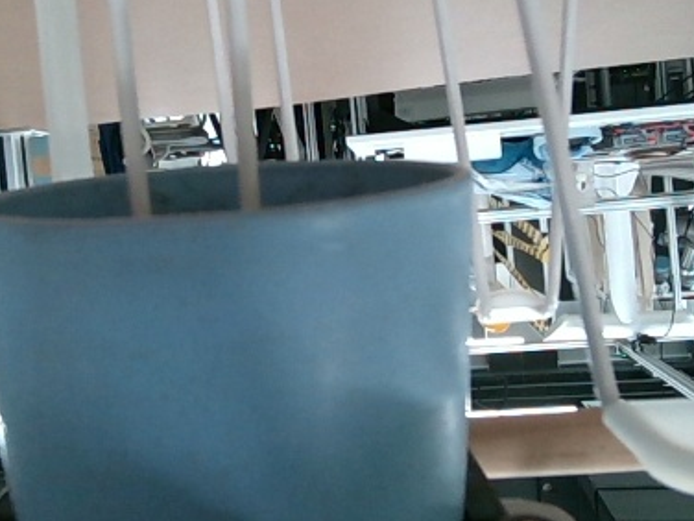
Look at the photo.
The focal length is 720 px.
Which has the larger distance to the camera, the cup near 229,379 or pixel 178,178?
For the cup near 229,379 versus pixel 178,178, the deeper object is pixel 178,178.

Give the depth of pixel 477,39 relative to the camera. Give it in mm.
By my estimate, pixel 477,39 is 572 millimetres from the camera.

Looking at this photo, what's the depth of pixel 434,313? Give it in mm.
From the lens, pixel 434,313 is about 94 millimetres away.

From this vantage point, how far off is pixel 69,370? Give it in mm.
Relative to the camera, pixel 69,370 sits at a depth of 83 millimetres.

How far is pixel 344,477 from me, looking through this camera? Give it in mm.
The z-distance from the camera to pixel 344,477 is 90 millimetres.

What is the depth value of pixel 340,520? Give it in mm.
The depth of pixel 340,520 is 91 millimetres.

